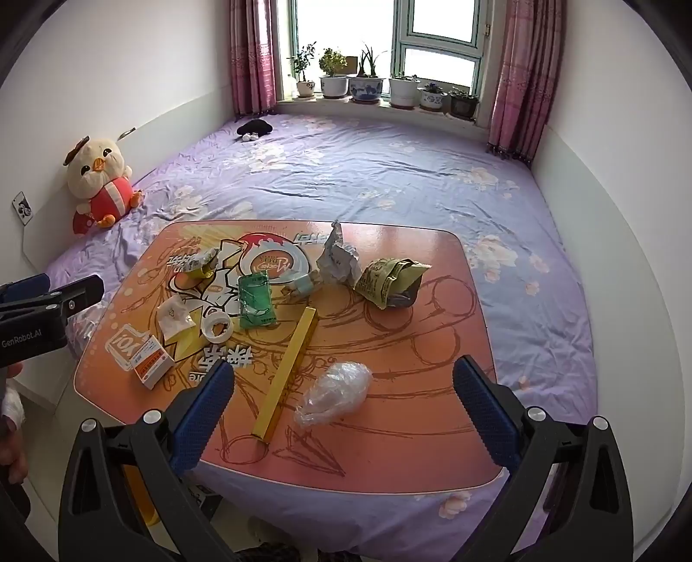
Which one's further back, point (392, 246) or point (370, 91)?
point (370, 91)

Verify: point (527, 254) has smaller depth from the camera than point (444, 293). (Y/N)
N

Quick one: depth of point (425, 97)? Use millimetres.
approximately 1313 mm

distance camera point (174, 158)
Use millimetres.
approximately 1253 mm

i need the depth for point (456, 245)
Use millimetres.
approximately 408 mm

